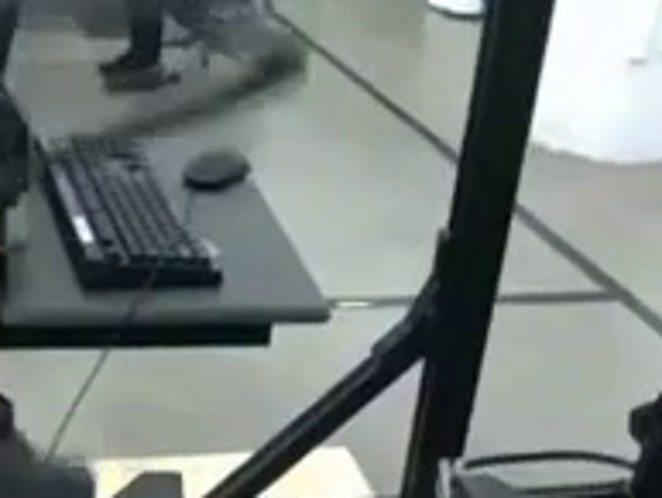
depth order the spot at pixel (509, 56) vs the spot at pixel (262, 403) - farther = The spot at pixel (262, 403).
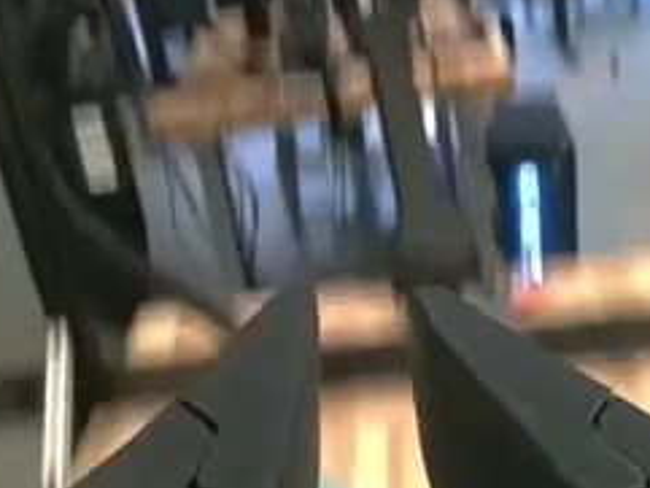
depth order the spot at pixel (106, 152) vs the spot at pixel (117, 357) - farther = The spot at pixel (106, 152).
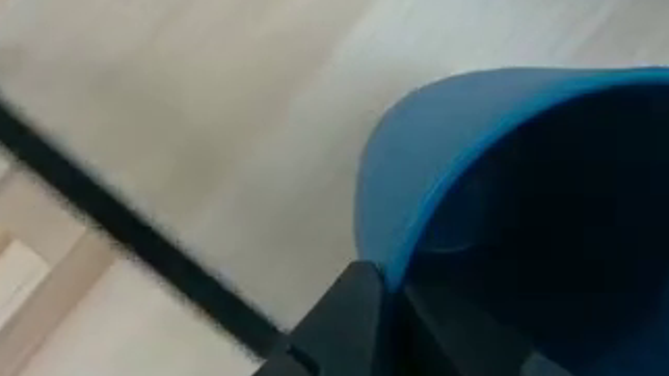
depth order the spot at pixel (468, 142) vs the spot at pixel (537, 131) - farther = The spot at pixel (537, 131).
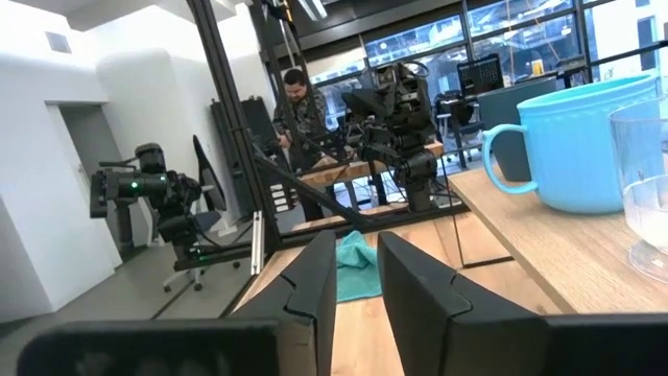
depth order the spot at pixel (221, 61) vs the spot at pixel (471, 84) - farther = The spot at pixel (471, 84).
